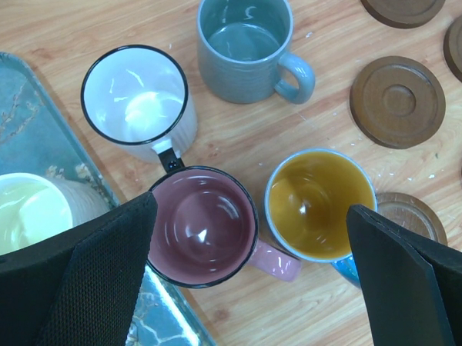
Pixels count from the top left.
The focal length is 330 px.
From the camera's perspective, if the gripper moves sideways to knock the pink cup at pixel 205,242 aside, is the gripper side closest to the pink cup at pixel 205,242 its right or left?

left

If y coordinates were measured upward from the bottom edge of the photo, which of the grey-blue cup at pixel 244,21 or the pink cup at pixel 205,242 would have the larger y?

the grey-blue cup

